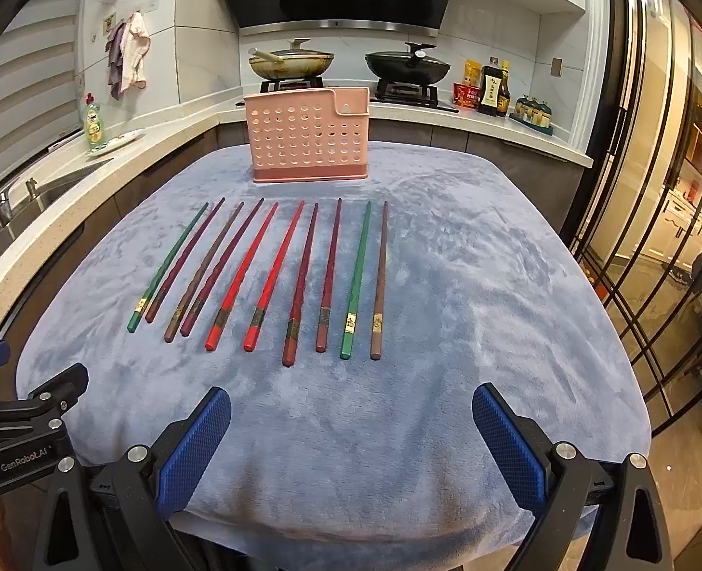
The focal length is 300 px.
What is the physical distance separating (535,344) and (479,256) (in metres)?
0.12

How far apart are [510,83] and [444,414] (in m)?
1.62

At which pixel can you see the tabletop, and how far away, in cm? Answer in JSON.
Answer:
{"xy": [472, 281], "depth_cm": 26.8}

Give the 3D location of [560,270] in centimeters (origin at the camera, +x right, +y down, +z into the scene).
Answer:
(24.9, -2.3, 29.4)

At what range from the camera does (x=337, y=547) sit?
11.5 centimetres

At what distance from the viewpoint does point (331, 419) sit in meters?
0.17

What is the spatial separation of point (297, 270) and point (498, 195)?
0.36 meters

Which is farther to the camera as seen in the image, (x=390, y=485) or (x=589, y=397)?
(x=589, y=397)

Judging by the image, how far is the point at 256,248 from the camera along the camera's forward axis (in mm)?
304

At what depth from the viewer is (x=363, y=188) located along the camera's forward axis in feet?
1.38

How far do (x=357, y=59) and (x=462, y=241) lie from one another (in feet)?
4.19

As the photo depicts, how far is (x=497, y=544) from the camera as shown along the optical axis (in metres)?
0.11

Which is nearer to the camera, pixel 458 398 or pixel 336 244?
pixel 458 398

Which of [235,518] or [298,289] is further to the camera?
[298,289]

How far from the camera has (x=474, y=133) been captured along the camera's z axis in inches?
31.75

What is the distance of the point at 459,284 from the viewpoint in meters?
0.27

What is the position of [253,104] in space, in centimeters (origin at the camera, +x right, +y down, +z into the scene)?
(-14.2, -26.9, 36.6)

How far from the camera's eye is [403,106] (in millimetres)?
800
